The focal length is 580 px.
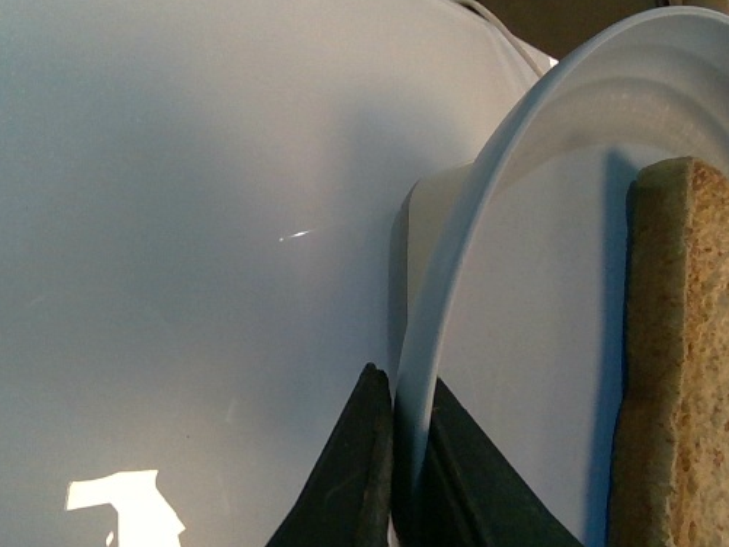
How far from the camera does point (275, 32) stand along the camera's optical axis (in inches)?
17.94

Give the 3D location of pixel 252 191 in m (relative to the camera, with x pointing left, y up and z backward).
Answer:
(0.081, 0.060, -0.417)

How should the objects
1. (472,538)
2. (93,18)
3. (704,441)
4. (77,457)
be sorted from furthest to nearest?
(93,18) → (77,457) → (704,441) → (472,538)

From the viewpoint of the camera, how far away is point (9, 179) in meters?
0.316

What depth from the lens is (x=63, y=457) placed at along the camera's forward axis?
311mm

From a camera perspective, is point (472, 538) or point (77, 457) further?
point (77, 457)

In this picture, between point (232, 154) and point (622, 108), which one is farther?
point (232, 154)

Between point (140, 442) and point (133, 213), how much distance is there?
0.140 meters

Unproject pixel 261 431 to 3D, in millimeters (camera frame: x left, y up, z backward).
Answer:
(69, -106, -389)

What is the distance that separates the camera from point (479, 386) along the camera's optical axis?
0.117 meters

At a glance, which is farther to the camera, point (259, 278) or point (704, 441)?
point (259, 278)

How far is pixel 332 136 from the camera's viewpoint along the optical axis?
0.473 metres

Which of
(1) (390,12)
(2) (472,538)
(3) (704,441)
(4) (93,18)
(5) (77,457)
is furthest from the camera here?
(1) (390,12)

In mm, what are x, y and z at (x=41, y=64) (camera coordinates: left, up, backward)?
(194, 126, -337)

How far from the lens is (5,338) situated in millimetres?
302

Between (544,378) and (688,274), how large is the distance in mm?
46

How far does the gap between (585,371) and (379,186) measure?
37.1 centimetres

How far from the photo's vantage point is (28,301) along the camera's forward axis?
1.023ft

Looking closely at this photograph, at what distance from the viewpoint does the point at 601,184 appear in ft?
0.480

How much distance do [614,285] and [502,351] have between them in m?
0.045

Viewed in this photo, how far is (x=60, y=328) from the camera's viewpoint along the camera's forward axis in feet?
1.053

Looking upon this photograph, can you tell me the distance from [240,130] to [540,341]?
34.0 cm

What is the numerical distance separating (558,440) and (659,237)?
59 mm
